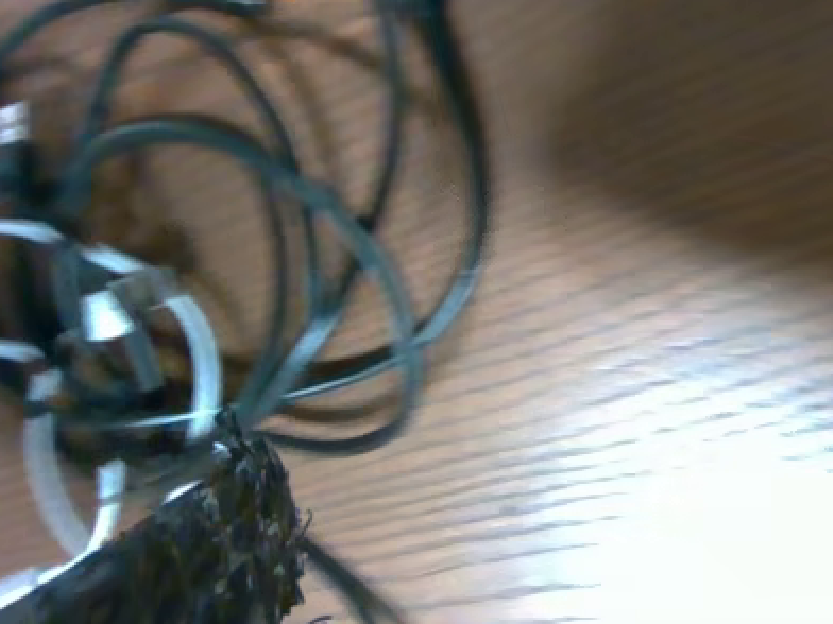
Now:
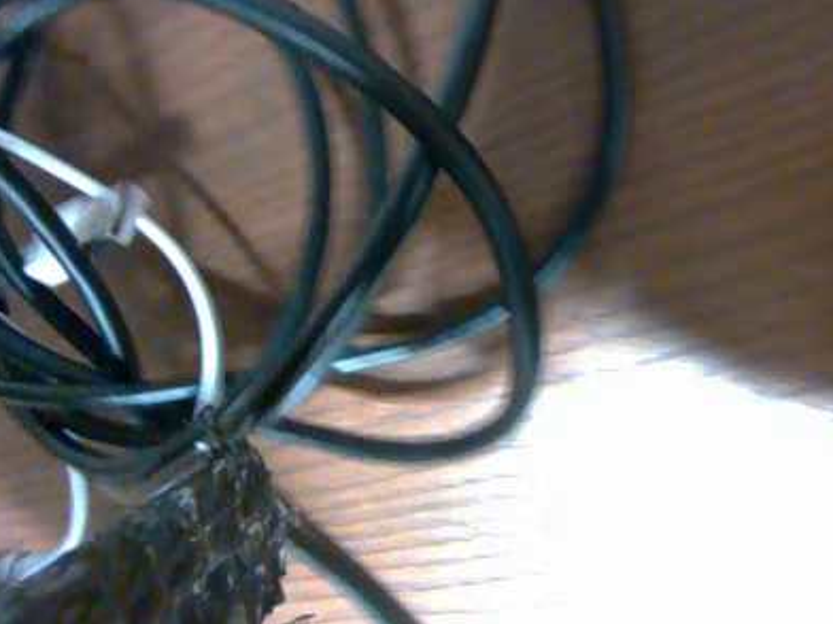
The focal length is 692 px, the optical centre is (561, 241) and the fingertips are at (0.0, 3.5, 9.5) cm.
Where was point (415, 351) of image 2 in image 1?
[340, 384]
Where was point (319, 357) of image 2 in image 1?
[280, 382]
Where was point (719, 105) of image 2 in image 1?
[550, 205]
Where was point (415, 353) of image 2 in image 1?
[340, 386]
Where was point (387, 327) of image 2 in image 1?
[324, 370]
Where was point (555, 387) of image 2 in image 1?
[435, 404]
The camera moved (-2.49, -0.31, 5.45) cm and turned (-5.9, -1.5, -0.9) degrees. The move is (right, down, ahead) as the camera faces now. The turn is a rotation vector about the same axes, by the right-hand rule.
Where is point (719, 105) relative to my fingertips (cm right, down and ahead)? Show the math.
Same point in image 1: (550, 205)
Lens distortion: small
Corrected for the turn = (550, 205) rotated by (5.9, 1.5, 0.9) degrees = (569, 133)
Shift in x = 569 - 719 = -150 px
Pixels from centre = 569 - 561 = 8 px
Depth = (focal length * move right - pixels from centre * move ahead) / shift = (692 * (-2.49) - 8 * 5.45) / (-150) = (-1723.08 - 43.6) / (-150) = -1766.68 / (-150) = 11.8 cm
Right of the camera = (x - centre x) * depth / focal length = (719 - 561) * 11.8 / 692 = 2.7 cm
Down from the camera = (y - centre y) * depth / focal length = (105 - 241) * 11.8 / 692 = -2.3 cm
Offset = (right, down, depth) - fingertips = (2.7, -2.3, 11.8) - (0.0, 3.5, 9.5) = (2.7, -5.8, 2.3) cm
Would closing now pinch that exact spot? no
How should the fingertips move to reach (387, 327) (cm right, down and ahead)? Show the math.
Same point in image 1: (324, 370)
Lens distortion: small
Corrected for the turn = (324, 370) rotated by (5.9, 1.5, 0.9) degrees = (346, 293)
Shift in x = 346 - 387 = -41 px
Pixels from centre = 346 - 561 = -215 px
Depth = (focal length * move right - pixels from centre * move ahead) / shift = (692 * (-2.49) - (-215) * 5.45) / (-41) = (-1723.08 - (-1171.75)) / (-41) = -551.33 / (-41) = 13.4 cm
Right of the camera = (x - centre x) * depth / focal length = (387 - 561) * 13.4 / 692 = -3.4 cm
Down from the camera = (y - centre y) * depth / focal length = (327 - 241) * 13.4 / 692 = 1.7 cm
Offset = (right, down, depth) - fingertips = (-3.4, 1.7, 13.4) - (0.0, 3.5, 9.5) = (-3.4, -1.8, 3.9) cm
Would closing now pinch that exact spot? no
